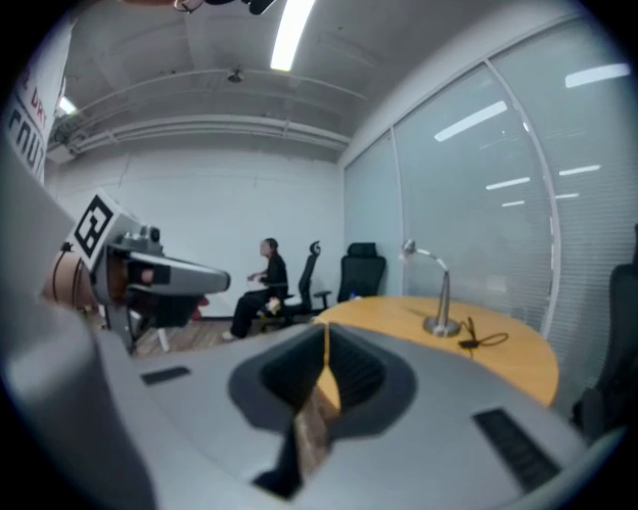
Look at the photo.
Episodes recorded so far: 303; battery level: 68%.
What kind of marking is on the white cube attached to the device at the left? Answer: It has a black-and-white square marker pattern, like a blocky code.
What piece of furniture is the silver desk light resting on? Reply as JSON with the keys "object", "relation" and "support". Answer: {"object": "silver desk light", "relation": "on", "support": "round wooden table"}
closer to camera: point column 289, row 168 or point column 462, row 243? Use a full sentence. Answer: Between point column 289, row 168 and point column 462, row 243, the one more in the foreground is point column 462, row 243.
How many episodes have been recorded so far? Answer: 303 episodes
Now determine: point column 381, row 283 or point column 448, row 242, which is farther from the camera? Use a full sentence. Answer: Between point column 448, row 242 and point column 381, row 283, the one that lies farther from the camera is point column 381, row 283.
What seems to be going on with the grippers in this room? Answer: Someone seems to be using hand-held grippers near a round table, perhaps to handle the things on it.
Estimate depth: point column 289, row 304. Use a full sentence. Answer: The distance from the camera to point column 289, row 304 is 1.63 meters.
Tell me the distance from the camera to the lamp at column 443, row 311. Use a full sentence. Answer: The lamp at column 443, row 311 sits 0.49 meters from the camera.
